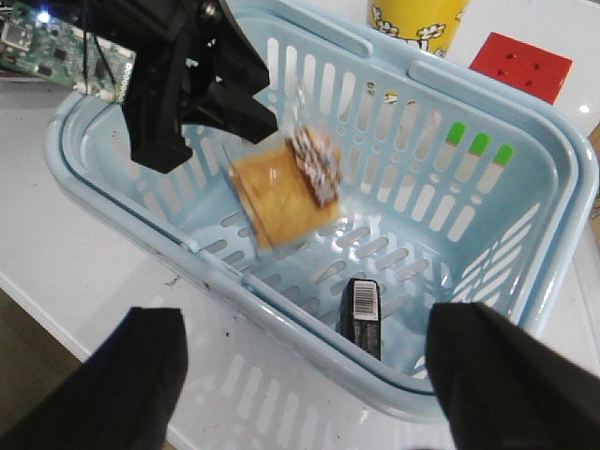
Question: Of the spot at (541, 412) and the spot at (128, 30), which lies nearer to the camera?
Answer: It's the spot at (541, 412).

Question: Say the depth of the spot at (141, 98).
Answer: Roughly 24.1 centimeters from the viewpoint.

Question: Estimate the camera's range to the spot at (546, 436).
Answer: It's about 7.1 centimeters away.

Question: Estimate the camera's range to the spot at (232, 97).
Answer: Maybe 27.6 centimeters.

